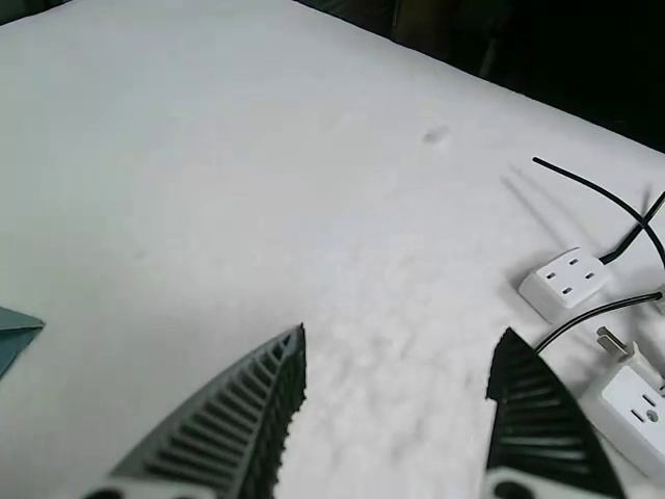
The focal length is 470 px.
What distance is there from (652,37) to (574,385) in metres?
0.38

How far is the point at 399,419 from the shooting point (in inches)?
8.87

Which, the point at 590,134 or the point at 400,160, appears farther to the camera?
the point at 590,134

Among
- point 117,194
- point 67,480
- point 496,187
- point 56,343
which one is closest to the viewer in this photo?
point 67,480

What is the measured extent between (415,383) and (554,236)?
15.3 centimetres

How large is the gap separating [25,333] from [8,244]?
6.0cm

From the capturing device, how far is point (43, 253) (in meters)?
0.26

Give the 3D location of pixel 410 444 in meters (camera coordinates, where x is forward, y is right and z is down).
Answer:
(0.219, 0.036, 0.090)

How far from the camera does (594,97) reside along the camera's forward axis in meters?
0.50

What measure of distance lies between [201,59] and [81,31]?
108 mm

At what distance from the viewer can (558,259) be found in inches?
10.93

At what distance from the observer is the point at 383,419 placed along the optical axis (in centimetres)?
22.4

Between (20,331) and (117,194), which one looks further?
(117,194)

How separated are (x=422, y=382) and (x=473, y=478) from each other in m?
0.05

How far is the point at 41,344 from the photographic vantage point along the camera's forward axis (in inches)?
8.92

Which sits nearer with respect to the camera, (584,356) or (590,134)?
(584,356)

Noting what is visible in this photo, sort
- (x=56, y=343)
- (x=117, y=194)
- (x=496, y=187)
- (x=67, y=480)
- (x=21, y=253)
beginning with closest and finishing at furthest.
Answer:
(x=67, y=480) → (x=56, y=343) → (x=21, y=253) → (x=117, y=194) → (x=496, y=187)

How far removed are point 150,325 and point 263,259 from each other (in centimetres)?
7.1

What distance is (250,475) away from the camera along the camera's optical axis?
0.08 metres

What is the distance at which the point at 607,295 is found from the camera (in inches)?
11.40

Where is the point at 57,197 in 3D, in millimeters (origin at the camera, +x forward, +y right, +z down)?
(284, -166, -32)

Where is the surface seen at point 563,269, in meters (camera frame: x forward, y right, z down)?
(0.273, 0.133, 0.011)

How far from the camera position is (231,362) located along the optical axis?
23.2cm
